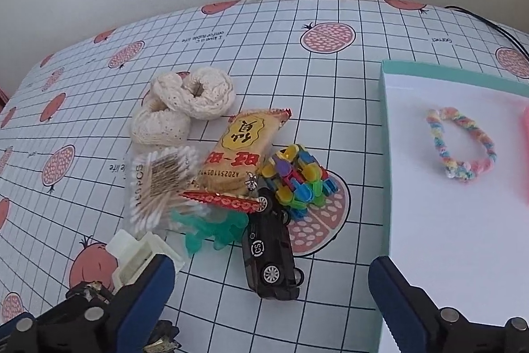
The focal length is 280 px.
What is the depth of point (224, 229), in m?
0.185
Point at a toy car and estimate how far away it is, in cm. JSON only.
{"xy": [271, 259], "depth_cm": 15.5}
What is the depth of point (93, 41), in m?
0.461
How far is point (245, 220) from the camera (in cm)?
17.7
